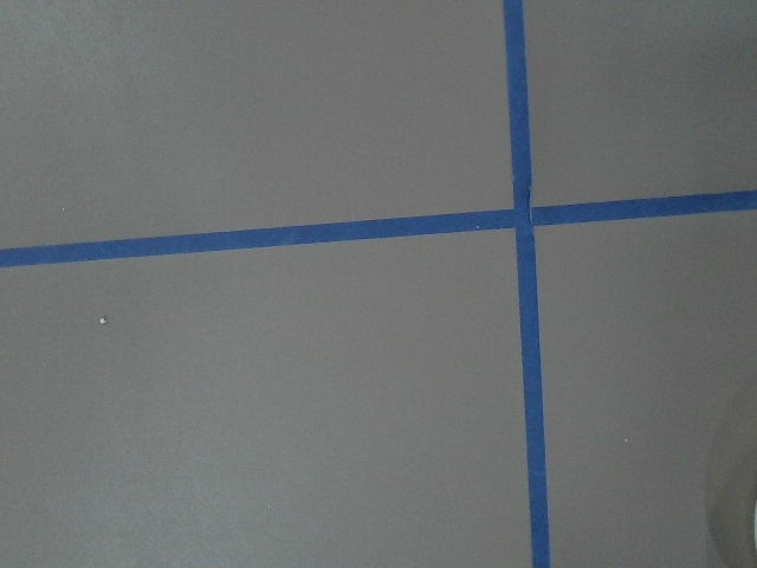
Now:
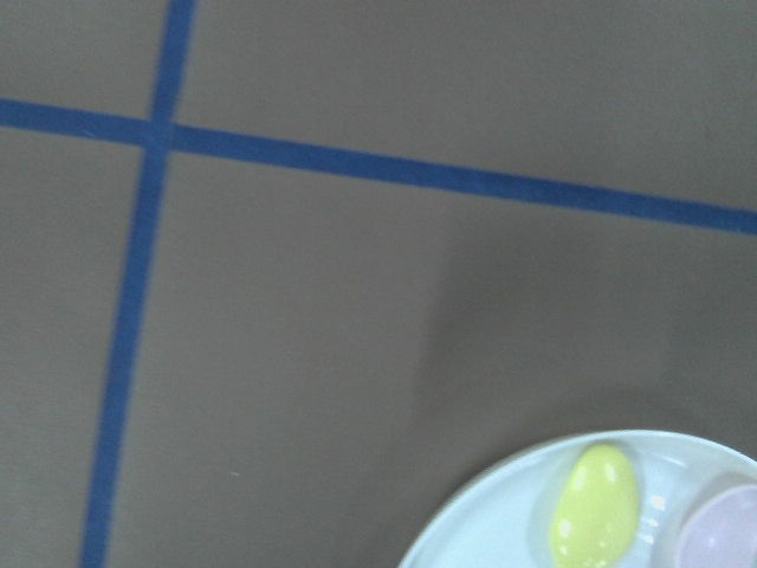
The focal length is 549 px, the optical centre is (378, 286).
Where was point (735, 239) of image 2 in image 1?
out of view
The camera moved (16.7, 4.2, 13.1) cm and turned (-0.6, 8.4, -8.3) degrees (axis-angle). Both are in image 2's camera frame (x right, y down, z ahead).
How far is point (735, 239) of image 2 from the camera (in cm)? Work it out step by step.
Match in image 1: out of view, so can't triangulate
Estimated depth ≈ 21.4 cm
